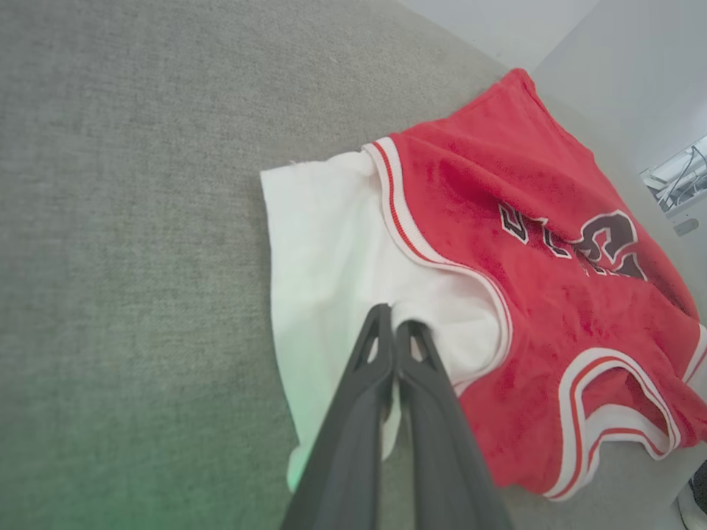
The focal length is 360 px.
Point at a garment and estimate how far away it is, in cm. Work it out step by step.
Position in the image: (462, 223)
Endpoints: (408, 130), (534, 492)
Size in pixels = sqrt((534 - 408)**2 + (492 - 130)**2) = 383 px
Actual size ~ 18.4 cm
Distance = focal length * actual size / size in pixels = 360 * 18.4 / 383 = 17.3 cm
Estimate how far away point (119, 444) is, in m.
0.09
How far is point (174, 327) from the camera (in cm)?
10.8
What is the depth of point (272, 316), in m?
0.12
